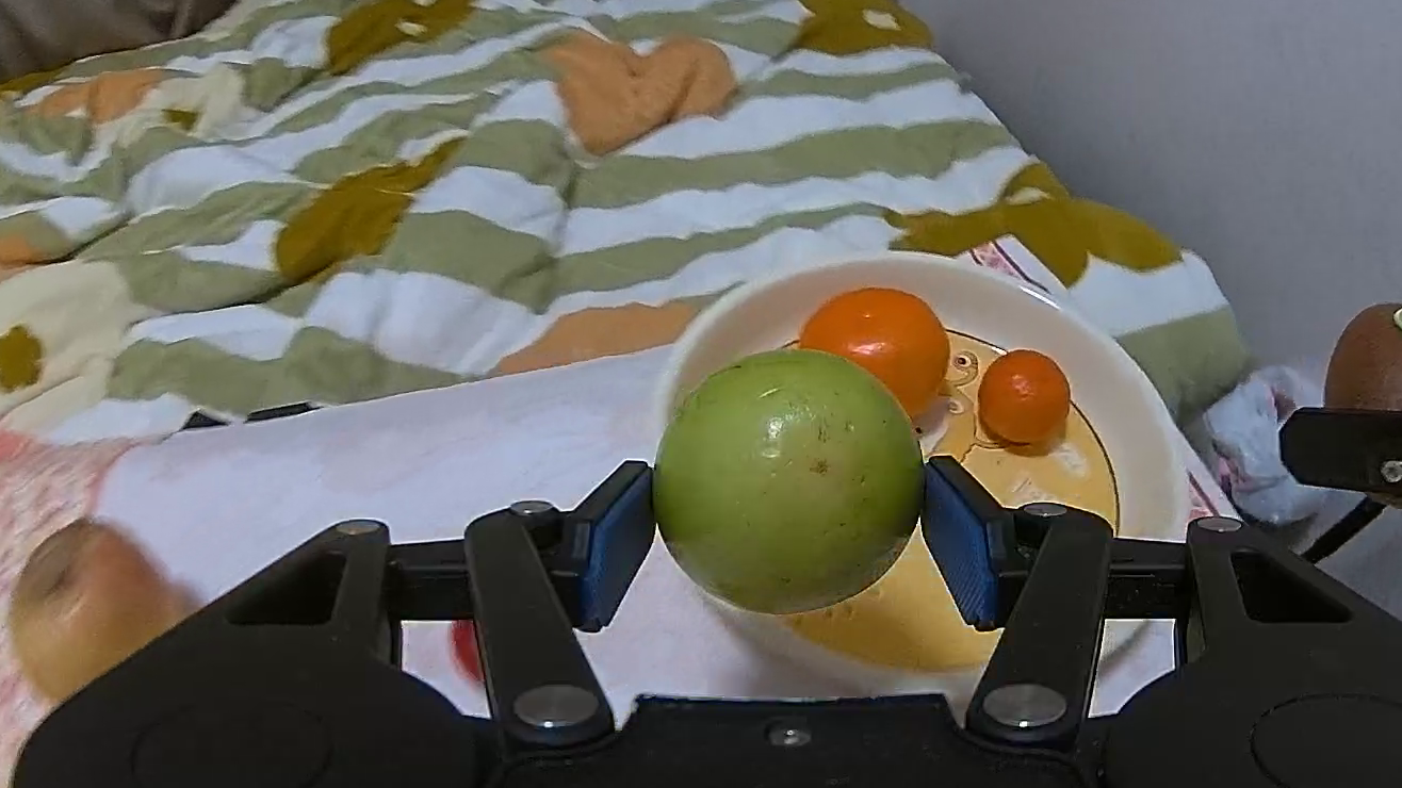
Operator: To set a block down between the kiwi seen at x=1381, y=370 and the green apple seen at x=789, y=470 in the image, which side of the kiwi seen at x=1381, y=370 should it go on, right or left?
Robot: Left
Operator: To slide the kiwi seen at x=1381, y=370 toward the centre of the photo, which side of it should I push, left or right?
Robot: Right
